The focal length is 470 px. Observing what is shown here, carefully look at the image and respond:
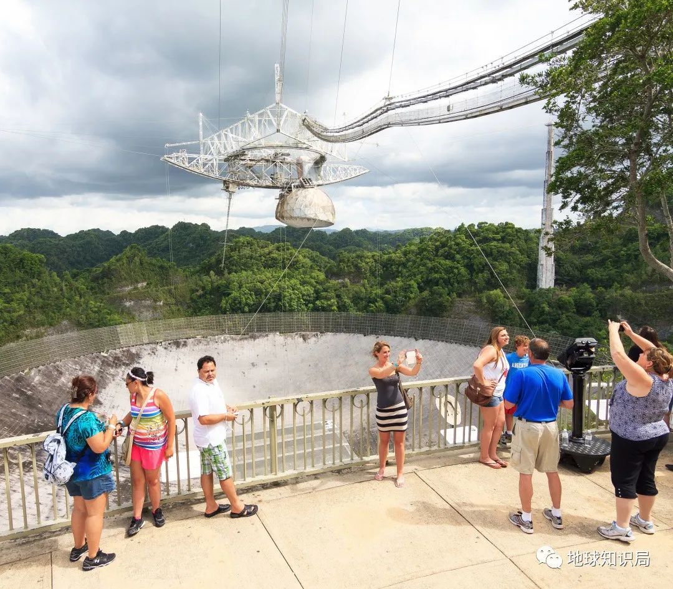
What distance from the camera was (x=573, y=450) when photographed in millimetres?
4191

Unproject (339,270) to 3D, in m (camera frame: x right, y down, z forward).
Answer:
(0.28, -1.97, 39.38)

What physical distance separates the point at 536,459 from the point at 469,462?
123 centimetres

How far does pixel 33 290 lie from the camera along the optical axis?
35.1 metres

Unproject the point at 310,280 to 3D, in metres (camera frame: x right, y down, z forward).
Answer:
(-2.00, -1.08, 35.69)

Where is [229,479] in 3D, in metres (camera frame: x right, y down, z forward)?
(-0.77, 1.33, 3.40)

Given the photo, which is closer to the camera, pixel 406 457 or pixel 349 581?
pixel 349 581

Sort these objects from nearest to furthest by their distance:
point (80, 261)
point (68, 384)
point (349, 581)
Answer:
1. point (349, 581)
2. point (68, 384)
3. point (80, 261)

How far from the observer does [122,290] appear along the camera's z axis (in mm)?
42031

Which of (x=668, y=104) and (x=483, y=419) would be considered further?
(x=668, y=104)

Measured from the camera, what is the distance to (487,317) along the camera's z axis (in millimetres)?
27703

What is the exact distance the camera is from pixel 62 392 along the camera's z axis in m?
19.0

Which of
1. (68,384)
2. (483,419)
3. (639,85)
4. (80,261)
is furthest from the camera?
(80,261)

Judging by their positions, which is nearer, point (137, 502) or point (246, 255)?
point (137, 502)

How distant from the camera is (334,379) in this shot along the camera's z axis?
901 inches

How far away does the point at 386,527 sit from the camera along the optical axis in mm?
3350

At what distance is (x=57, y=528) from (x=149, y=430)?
107 centimetres

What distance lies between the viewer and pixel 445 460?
4.47m

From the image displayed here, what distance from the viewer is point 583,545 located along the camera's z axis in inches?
123

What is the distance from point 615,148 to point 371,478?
5239mm

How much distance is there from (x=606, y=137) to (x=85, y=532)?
7022 mm

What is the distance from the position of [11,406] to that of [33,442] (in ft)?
56.6

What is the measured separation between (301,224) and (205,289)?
1790cm
